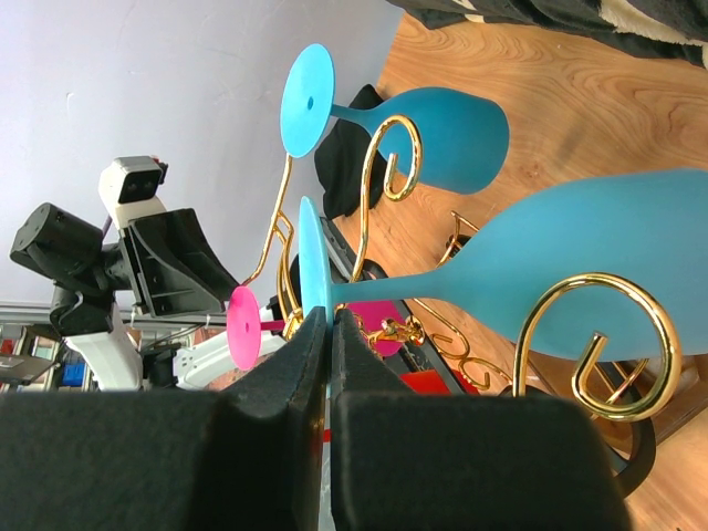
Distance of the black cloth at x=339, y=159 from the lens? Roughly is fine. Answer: approximately 78 cm
